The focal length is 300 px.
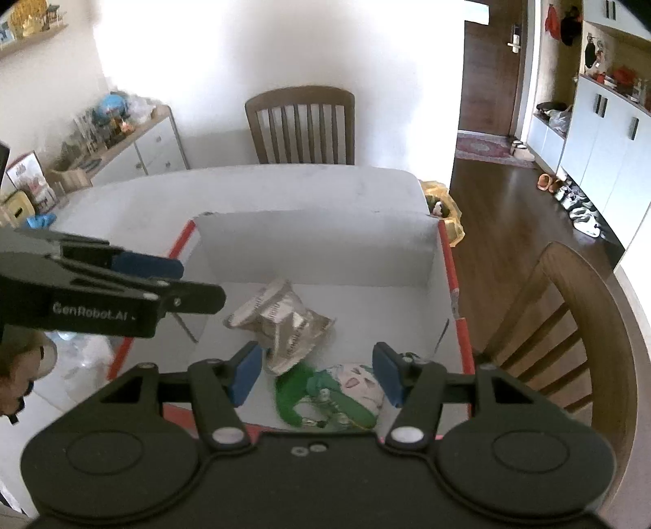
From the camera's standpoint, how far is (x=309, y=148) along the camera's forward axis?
4.037 feet

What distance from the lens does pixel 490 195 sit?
70.21 inches

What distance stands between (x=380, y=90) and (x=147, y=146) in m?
0.983

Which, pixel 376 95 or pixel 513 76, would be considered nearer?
pixel 376 95

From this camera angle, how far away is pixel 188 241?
317 mm

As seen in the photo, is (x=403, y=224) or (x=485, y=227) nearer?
(x=403, y=224)

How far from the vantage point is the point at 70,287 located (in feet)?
0.288

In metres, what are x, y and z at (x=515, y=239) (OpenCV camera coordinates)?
(1.142, -0.226, 1.488)

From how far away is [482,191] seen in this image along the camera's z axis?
1.818 m

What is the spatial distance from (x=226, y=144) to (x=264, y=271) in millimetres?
1158

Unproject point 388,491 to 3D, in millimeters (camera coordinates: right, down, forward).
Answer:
(11, 34, 39)

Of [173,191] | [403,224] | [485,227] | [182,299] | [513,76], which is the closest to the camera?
[182,299]

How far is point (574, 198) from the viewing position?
1549mm

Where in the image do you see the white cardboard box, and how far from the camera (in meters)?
[317,248], 0.337 meters

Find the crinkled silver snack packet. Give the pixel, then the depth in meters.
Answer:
(281, 322), 0.299 meters

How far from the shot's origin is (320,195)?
52.2cm

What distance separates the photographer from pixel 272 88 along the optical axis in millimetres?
1066

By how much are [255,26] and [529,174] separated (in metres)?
2.284

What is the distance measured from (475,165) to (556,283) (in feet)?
6.857
